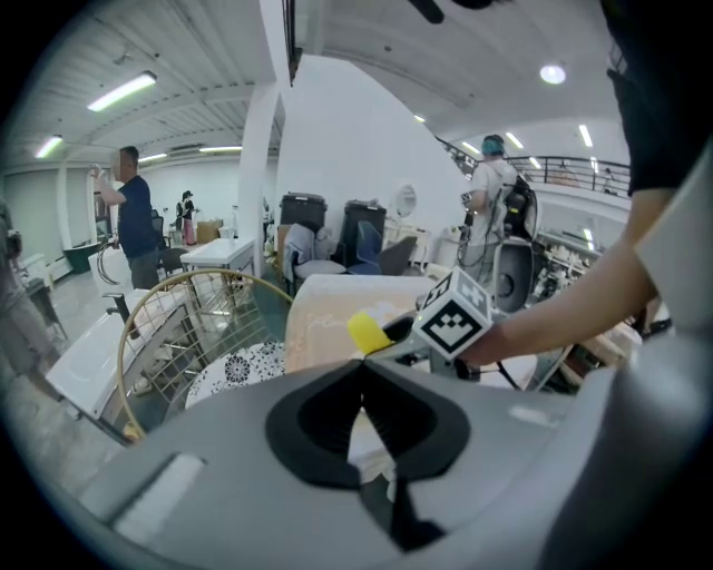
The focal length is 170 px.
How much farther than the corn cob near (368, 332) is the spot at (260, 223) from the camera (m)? The spot at (260, 223) is more remote from the camera than the corn cob near (368, 332) by 1.5 meters.
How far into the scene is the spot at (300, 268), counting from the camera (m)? Relative to the camera, the spot at (300, 268) sits at a depth of 1.3 meters.
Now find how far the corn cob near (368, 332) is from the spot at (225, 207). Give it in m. The real-world distance between the spot at (225, 207) and the corn cob near (368, 332) is approximately 5.8 meters.
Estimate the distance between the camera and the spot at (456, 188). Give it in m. In camera coordinates, the spot at (456, 188) has a depth of 3.1 meters.
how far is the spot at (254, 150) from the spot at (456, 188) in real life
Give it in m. Measured in 3D, the distance from the spot at (456, 188) to the spot at (254, 150) is 3.8 meters.
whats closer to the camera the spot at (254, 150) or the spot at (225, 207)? Between the spot at (254, 150) and the spot at (225, 207), the lens is nearest to the spot at (254, 150).
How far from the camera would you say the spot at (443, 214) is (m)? The spot at (443, 214) appears at a camera distance of 3.3 meters.
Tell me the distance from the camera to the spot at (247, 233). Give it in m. Seen from the camera, the spot at (247, 233) lies at a depth of 1.7 meters.
